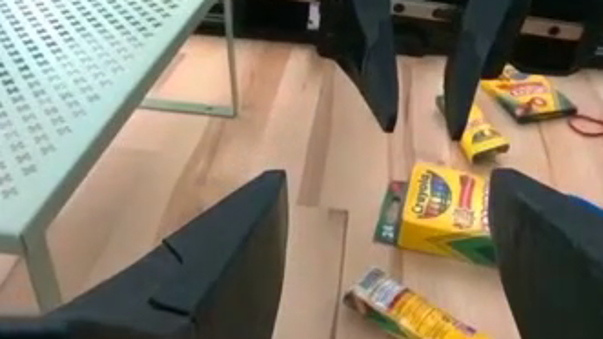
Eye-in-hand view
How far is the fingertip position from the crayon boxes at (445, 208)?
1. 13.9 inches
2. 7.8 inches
1
